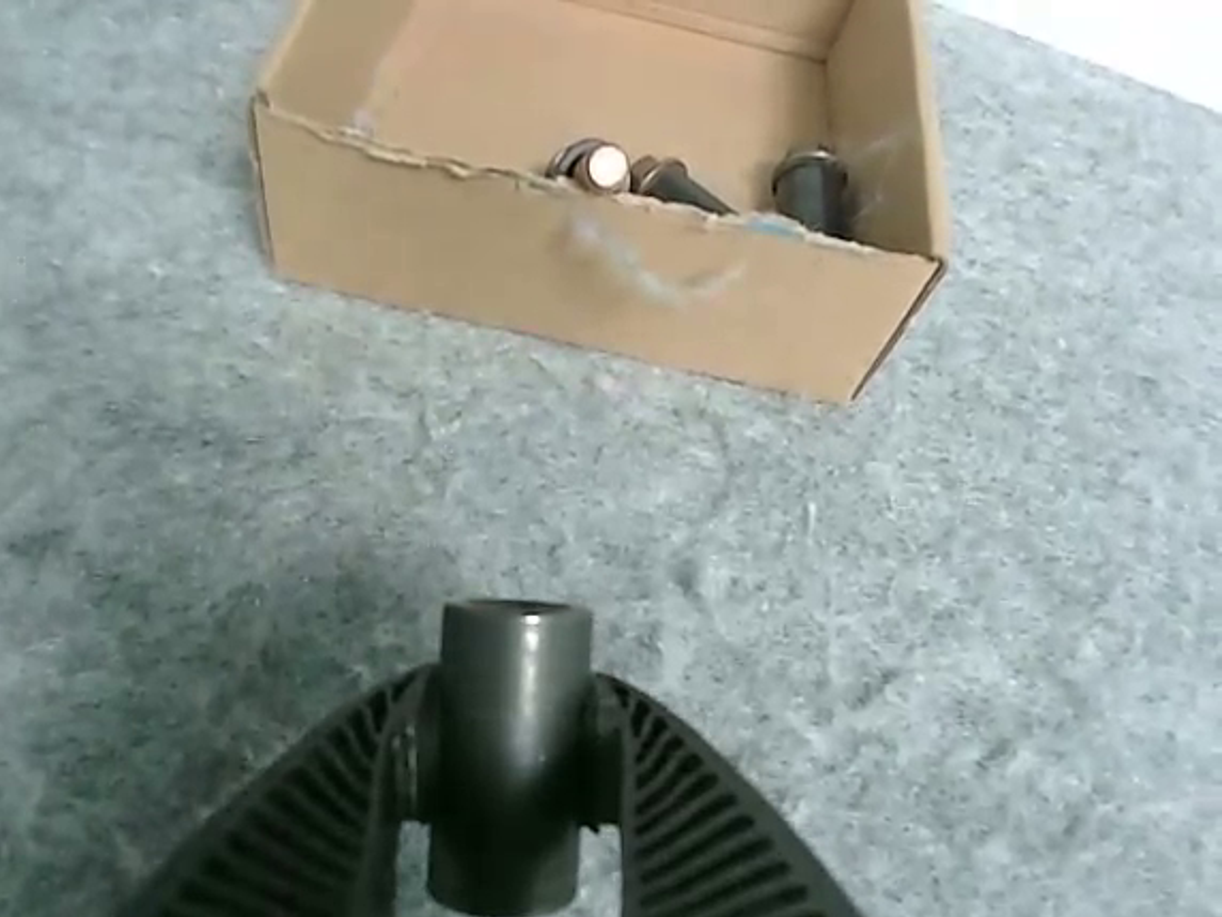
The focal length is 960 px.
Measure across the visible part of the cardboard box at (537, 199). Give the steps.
Physical span ≈ 15.3 cm
Edges: (261, 199), (945, 199)
Apparent span = 945 - 261 = 684 px
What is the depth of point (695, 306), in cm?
22.2
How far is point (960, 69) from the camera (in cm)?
34.5
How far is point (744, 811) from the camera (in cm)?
9.7
